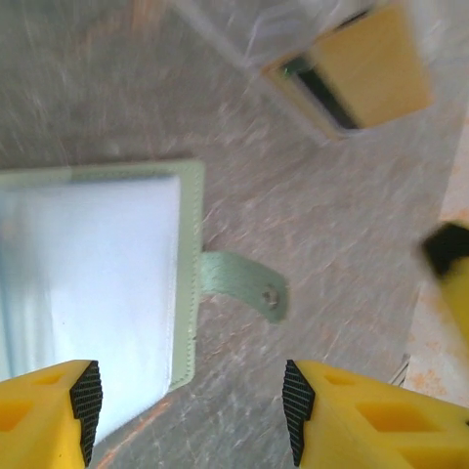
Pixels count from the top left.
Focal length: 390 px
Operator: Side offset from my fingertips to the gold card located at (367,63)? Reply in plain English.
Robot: 3.0 inches to the right to line up with the gold card located at (367,63).
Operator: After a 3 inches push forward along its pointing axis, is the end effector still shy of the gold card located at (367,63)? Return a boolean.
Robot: true
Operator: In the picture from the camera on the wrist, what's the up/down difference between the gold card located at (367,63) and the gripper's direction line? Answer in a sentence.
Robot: Go 2.6 inches up.
